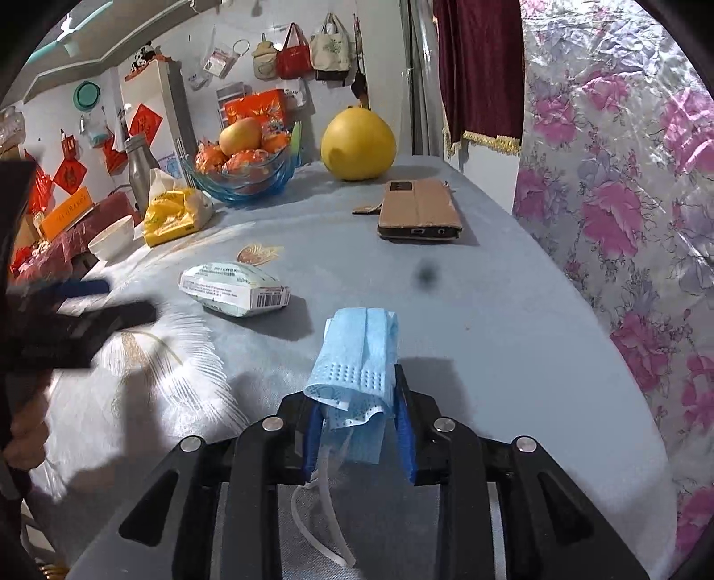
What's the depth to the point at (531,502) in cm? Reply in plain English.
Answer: I'd say 4.2 centimeters.
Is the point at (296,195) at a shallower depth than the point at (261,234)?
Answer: no
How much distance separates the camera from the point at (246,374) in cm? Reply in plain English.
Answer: Looks like 16.6 centimeters.
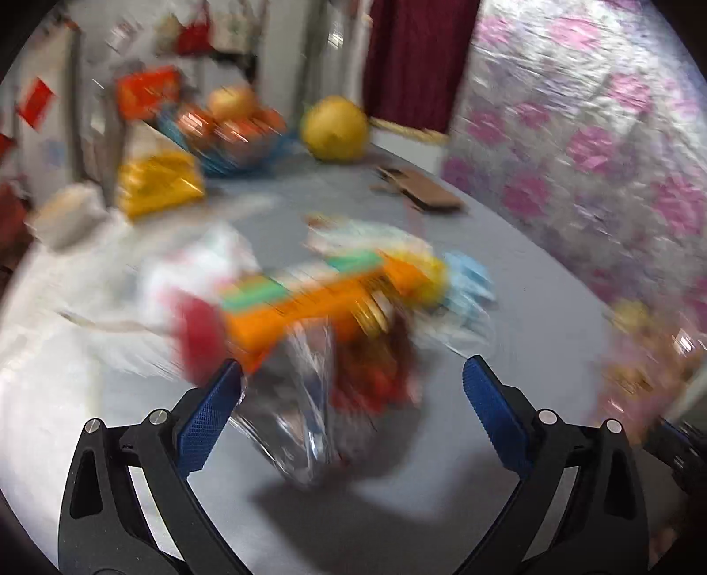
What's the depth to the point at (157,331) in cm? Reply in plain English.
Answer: I'd say 16.4 centimeters.
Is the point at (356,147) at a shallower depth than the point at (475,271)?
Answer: no
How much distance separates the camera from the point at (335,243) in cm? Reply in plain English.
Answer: Looks like 22.6 centimeters.
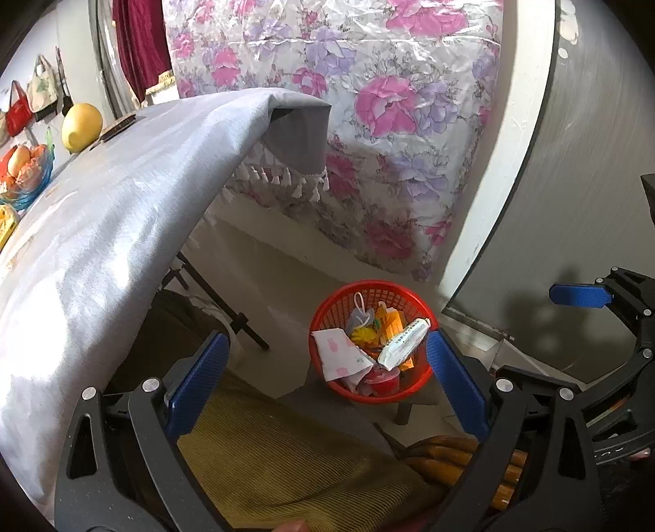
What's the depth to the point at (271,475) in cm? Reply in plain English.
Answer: I'd say 12.1 centimeters.
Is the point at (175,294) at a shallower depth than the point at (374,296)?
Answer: yes
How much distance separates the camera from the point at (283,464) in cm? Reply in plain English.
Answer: Looks like 12.9 centimeters.
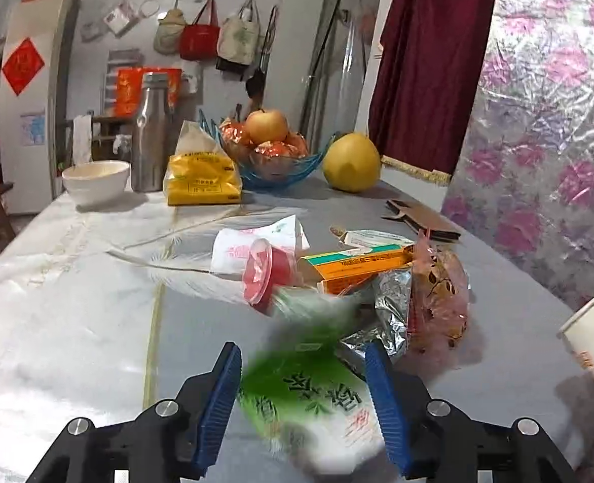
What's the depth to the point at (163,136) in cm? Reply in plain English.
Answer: I'd say 49.2 centimeters.
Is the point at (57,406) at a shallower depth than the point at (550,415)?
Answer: yes
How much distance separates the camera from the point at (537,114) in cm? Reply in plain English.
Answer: Looks like 51.7 centimeters.
